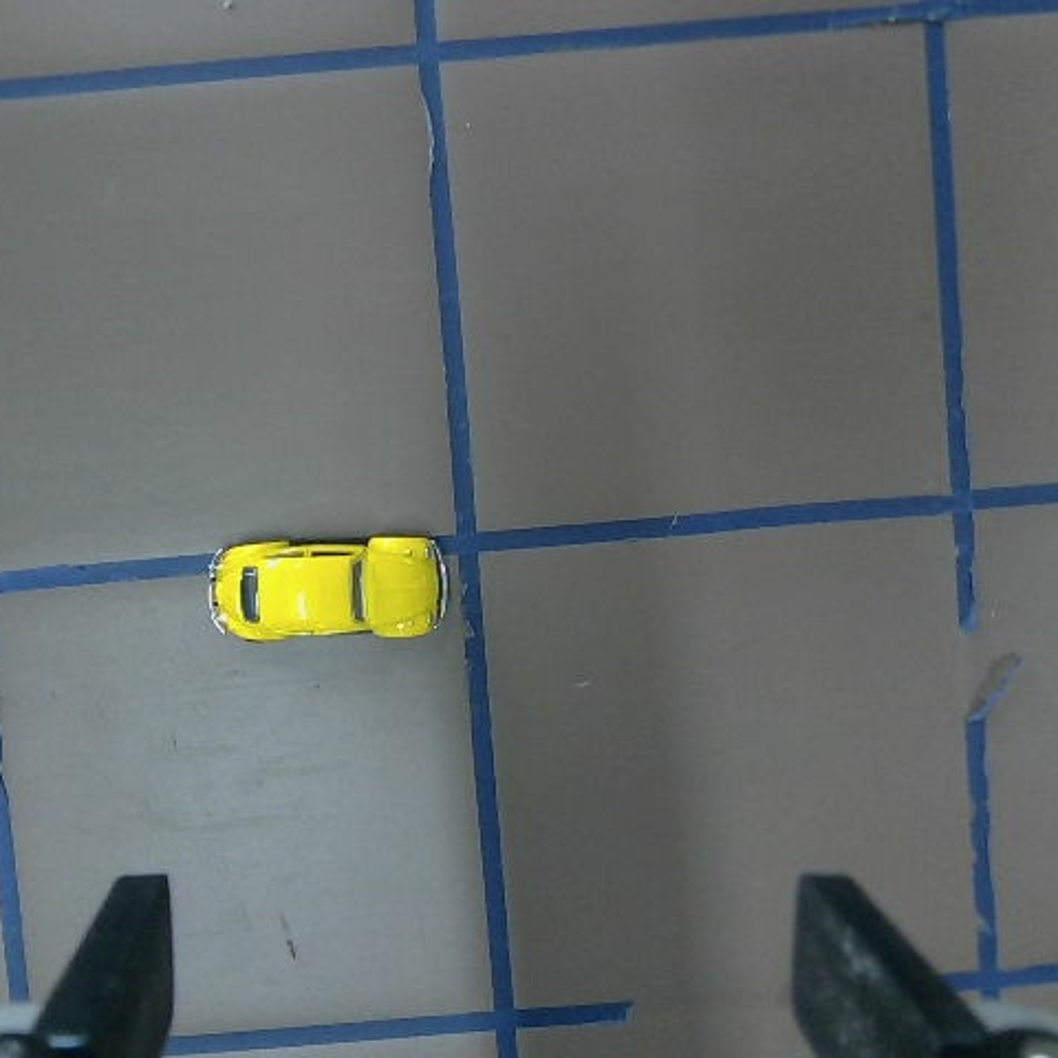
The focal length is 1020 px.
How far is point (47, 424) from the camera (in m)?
0.50
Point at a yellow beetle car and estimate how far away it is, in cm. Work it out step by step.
Position in the image: (281, 589)
Opposite edges: (210, 590), (445, 586)
Size in pixels = √((445 - 210)² + (590 - 586)²) = 235 px
Actual size ≈ 11.1 cm
Distance from the camera = focal length · actual size / size in pixels = 1020 · 11.1 / 235 = 48.2 cm
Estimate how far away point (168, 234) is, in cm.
49.5
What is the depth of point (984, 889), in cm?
50.4
